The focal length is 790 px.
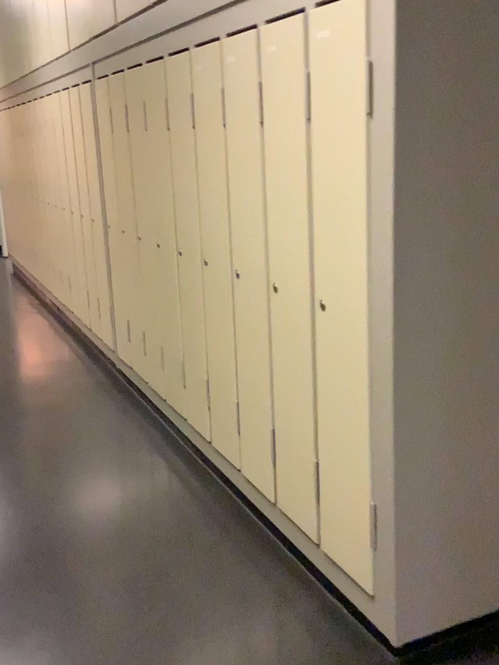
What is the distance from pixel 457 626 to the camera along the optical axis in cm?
227

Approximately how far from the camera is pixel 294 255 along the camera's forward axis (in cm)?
234

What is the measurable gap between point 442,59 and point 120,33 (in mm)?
2257

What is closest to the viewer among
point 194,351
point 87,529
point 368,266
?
point 368,266

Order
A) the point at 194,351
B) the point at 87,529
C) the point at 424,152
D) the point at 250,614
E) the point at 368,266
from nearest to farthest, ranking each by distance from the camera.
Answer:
the point at 424,152 → the point at 368,266 → the point at 250,614 → the point at 87,529 → the point at 194,351

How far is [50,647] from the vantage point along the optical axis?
7.59ft

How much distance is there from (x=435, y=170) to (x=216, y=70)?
46.4 inches

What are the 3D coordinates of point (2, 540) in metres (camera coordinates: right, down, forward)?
(-0.90, 0.76, 2.94)

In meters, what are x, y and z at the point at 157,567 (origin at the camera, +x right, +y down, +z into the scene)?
(-0.31, 0.80, 2.72)

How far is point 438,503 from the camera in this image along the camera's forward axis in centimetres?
209

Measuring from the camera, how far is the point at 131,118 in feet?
12.6

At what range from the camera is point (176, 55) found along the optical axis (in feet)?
10.3

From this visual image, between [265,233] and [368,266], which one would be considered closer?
[368,266]

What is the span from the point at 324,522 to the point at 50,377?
2888 millimetres

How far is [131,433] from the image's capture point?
3.97 m

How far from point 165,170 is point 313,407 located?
59.4 inches

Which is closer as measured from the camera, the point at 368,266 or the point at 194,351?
the point at 368,266

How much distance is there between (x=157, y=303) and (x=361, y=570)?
1886 mm

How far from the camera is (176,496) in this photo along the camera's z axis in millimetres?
3258

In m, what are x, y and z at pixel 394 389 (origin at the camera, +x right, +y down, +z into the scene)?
(0.36, 0.14, 1.95)

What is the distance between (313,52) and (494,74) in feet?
1.59

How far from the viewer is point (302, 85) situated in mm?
2150

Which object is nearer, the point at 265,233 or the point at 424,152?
the point at 424,152
